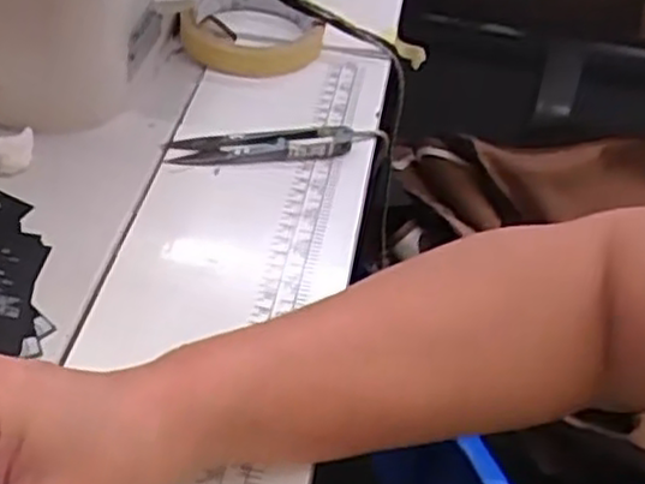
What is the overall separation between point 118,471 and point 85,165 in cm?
22.2

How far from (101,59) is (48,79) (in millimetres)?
32

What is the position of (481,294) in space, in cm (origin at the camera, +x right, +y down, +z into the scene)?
(5.7, 2.0, 31.9)

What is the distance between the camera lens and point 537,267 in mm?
327

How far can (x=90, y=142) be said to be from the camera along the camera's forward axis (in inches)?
17.54

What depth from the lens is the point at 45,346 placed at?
343 mm

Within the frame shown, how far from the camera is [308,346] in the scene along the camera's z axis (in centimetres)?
30.6

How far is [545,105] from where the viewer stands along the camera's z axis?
92.0cm

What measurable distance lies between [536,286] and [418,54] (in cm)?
30.7

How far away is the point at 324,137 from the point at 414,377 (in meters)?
0.19

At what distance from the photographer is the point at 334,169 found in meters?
0.46

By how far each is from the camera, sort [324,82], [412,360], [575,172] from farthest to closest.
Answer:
[575,172], [324,82], [412,360]

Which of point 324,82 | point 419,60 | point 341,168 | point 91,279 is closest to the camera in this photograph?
point 91,279

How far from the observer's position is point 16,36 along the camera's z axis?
0.41 m

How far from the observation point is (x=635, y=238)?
1.111 feet

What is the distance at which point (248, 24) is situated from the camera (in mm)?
559

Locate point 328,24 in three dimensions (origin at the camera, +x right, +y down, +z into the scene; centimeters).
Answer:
(0.2, -13.6, 53.7)

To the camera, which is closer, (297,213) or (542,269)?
(542,269)

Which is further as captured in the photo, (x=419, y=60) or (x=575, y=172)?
(x=575, y=172)

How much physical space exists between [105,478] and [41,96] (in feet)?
0.83

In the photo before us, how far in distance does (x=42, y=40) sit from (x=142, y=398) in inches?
8.99

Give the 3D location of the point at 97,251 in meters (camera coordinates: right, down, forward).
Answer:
(-0.106, 0.004, 0.383)

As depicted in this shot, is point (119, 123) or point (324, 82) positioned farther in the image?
point (324, 82)
